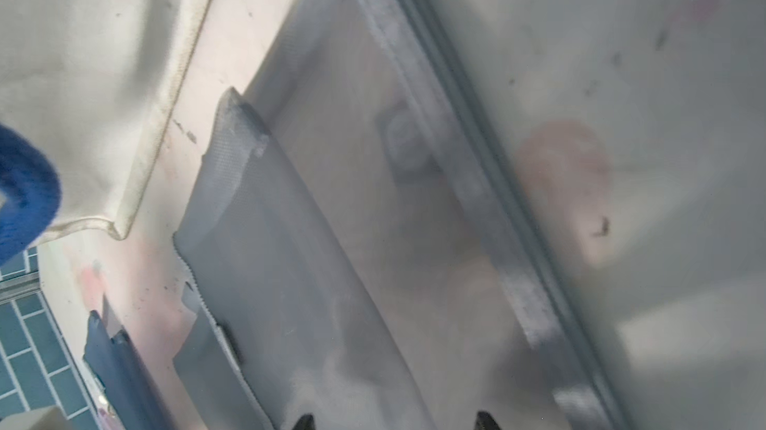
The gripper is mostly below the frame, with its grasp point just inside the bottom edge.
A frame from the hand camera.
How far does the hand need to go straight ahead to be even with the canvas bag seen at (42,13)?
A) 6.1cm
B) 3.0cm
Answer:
A)
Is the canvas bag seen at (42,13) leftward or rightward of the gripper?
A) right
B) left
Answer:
B)
